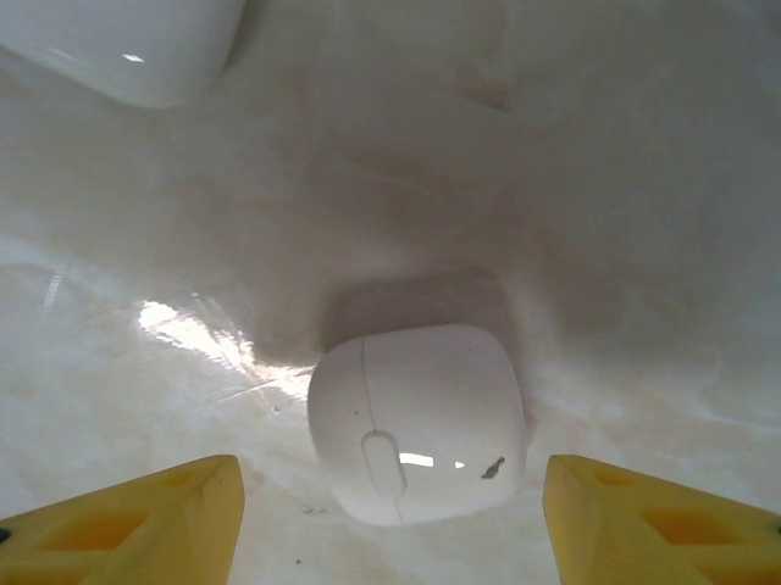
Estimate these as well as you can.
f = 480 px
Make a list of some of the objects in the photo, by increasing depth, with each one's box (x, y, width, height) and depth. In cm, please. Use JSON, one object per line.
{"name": "white glossy object", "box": [0, 0, 244, 107], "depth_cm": 7.6}
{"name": "white glossy object", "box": [309, 325, 217, 200], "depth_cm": 9.4}

